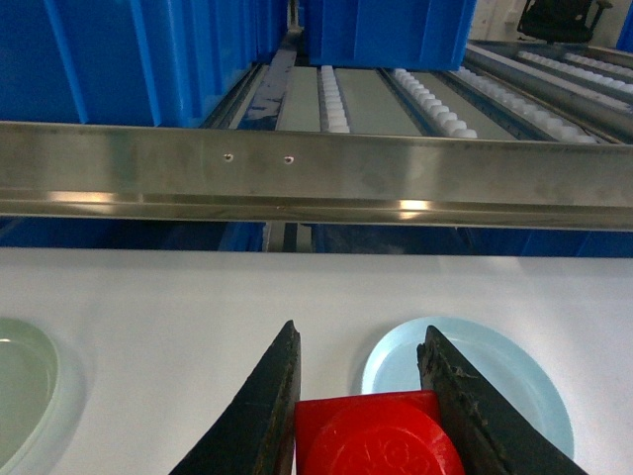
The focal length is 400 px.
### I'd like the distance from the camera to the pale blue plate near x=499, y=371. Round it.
Close to 40 cm.

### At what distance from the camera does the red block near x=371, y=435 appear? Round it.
7 cm.

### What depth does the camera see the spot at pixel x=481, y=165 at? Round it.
About 40 cm.

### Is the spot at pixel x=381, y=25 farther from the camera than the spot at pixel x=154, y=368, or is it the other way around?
That would be the spot at pixel x=381, y=25.

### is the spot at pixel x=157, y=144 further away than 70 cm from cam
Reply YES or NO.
NO

